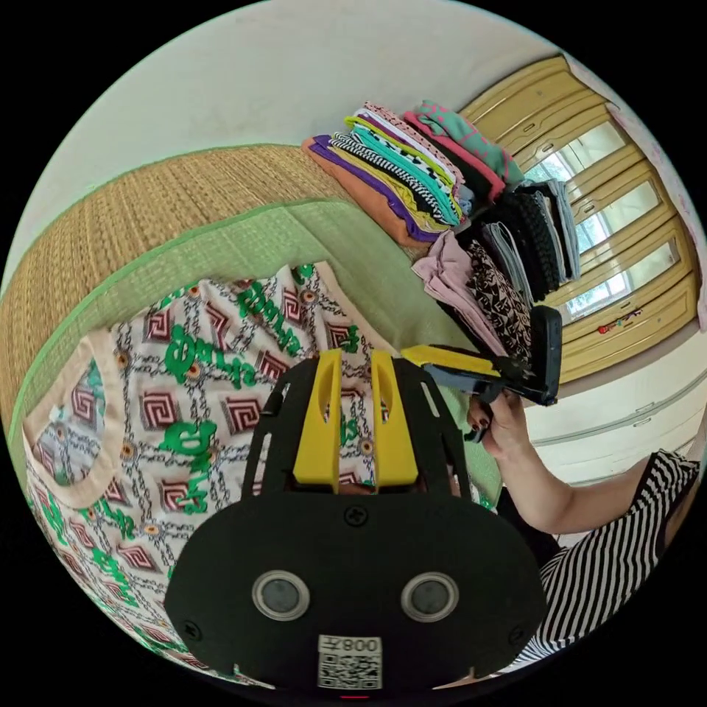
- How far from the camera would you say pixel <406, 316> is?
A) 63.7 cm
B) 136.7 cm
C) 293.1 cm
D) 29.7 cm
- D
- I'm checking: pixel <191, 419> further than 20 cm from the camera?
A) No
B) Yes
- A
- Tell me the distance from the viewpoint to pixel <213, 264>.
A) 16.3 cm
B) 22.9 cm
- A
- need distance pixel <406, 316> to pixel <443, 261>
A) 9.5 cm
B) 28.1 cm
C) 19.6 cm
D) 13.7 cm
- C
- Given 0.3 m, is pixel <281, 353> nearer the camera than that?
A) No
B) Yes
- B
